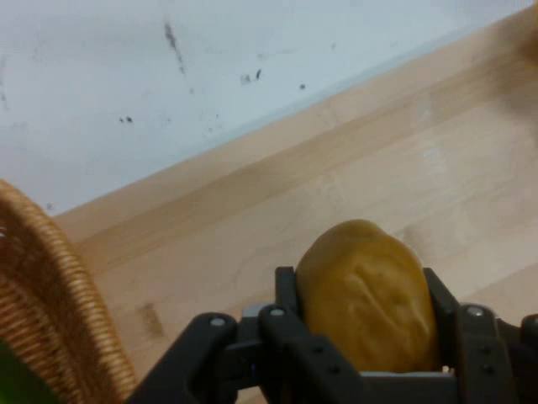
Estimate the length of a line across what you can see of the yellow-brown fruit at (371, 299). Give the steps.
Actual size ~ 3.9 cm
Edges: (303, 314), (427, 288)
Apparent size = sqrt((427 - 303)**2 + (314 - 288)**2) = 127 px
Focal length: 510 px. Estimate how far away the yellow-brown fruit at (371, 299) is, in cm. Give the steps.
Distance from the camera = focal length * actual size / apparent size = 510 * 3.9 / 127 = 15.7 cm
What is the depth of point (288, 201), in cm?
30.5
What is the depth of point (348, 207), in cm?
30.3
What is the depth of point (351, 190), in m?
0.305
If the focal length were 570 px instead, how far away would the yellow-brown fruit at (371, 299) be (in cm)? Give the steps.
Distance from the camera = focal length * actual size / apparent size = 570 * 3.9 / 127 = 17.5 cm
